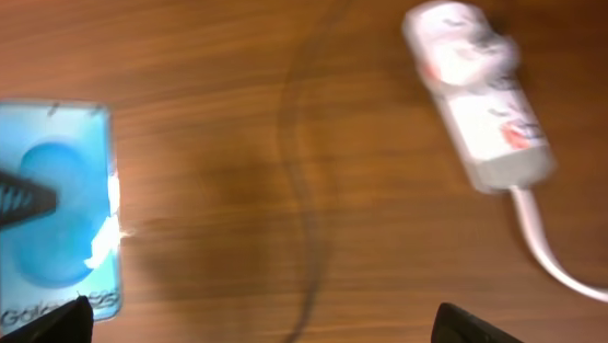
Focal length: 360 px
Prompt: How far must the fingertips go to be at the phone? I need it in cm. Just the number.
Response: 17.5

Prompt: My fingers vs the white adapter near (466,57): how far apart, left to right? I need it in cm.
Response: right by 18.9

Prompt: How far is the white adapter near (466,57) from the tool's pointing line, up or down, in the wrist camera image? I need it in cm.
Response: up by 4.6

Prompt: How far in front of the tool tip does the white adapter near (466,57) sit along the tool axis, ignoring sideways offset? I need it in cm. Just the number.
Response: 28.0

